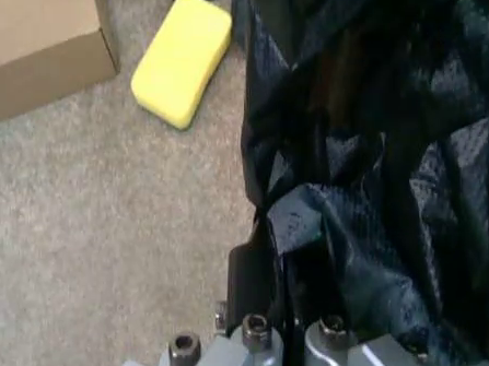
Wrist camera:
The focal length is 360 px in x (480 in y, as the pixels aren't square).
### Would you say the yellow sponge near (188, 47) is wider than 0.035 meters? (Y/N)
Y.

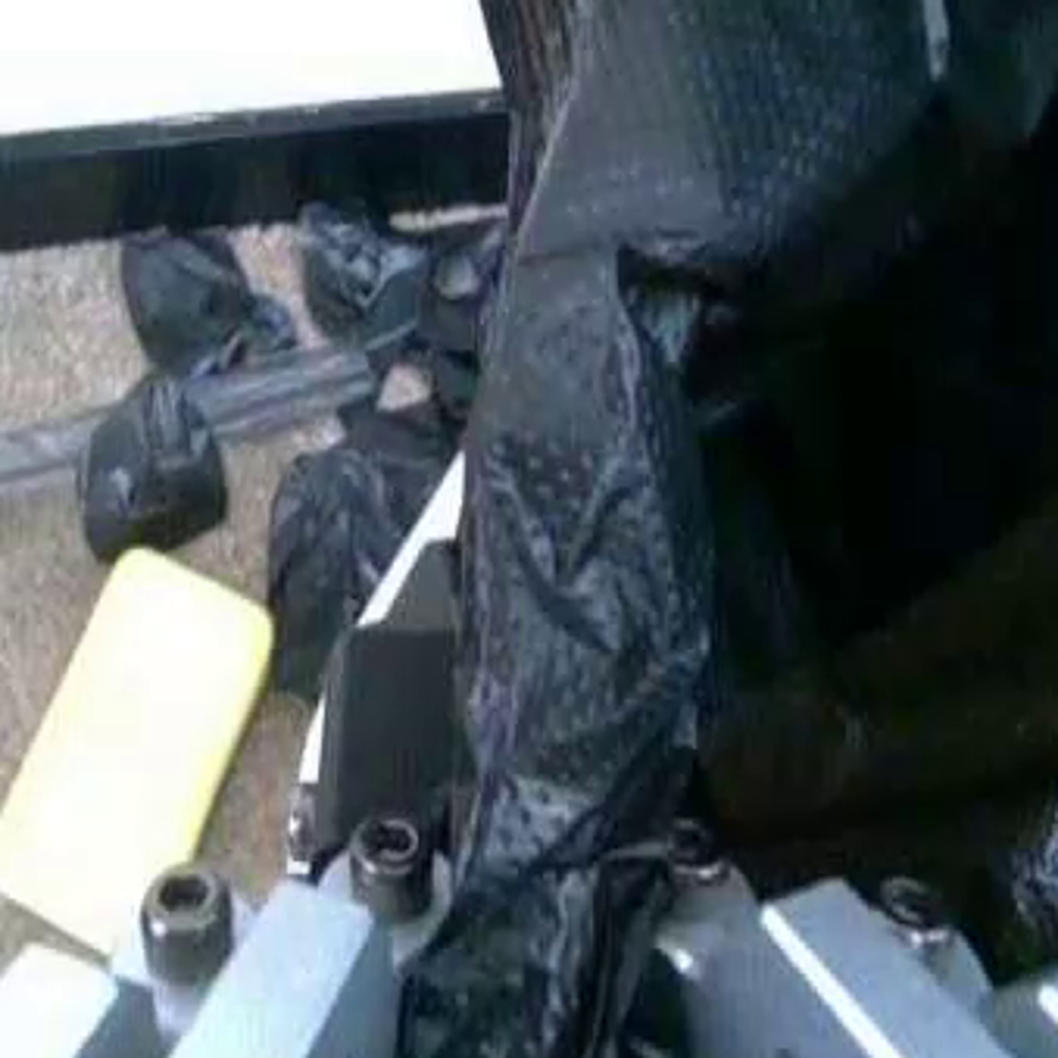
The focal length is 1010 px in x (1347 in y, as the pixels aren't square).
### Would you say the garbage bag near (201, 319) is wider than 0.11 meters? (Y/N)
N.

